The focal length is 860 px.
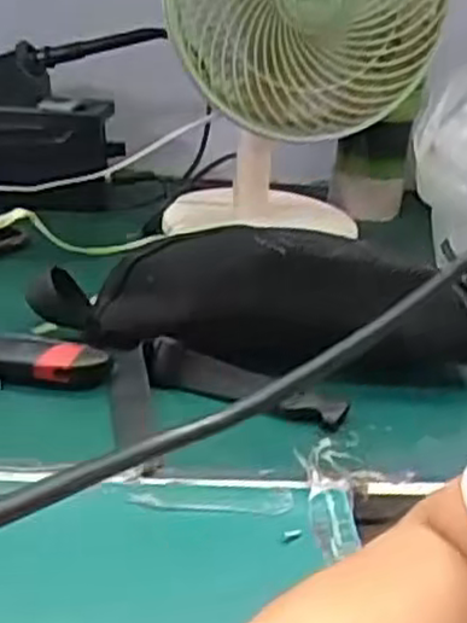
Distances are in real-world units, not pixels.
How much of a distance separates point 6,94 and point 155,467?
21.48 inches

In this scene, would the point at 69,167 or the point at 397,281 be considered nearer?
the point at 397,281

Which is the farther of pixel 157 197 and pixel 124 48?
pixel 157 197

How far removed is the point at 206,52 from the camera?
73.0cm

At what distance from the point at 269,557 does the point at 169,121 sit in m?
0.68

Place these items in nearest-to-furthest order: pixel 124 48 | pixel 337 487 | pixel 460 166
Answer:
pixel 337 487
pixel 460 166
pixel 124 48

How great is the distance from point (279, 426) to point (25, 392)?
0.17m

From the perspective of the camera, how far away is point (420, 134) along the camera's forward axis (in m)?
0.79

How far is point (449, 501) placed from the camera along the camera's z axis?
321 millimetres

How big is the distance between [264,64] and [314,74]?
0.177ft

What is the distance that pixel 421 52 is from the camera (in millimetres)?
723

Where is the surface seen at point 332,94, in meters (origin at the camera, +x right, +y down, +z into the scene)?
(0.081, -0.176, 0.714)

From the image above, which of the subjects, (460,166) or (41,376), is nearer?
(41,376)

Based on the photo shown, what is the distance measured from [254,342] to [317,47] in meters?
0.27

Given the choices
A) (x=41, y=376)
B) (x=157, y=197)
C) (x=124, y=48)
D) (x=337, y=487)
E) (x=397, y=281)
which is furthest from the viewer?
(x=157, y=197)

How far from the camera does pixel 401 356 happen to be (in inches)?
24.38

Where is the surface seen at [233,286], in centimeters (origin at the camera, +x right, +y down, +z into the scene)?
(0.0, -1.7, 60.1)

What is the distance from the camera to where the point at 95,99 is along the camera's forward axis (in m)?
0.93

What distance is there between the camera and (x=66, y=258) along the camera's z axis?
780 millimetres

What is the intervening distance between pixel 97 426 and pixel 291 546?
16.5 centimetres

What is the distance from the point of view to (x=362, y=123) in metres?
0.73

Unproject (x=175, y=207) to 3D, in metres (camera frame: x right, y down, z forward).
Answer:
(-0.057, -0.102, 0.853)

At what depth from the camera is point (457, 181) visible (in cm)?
72.9
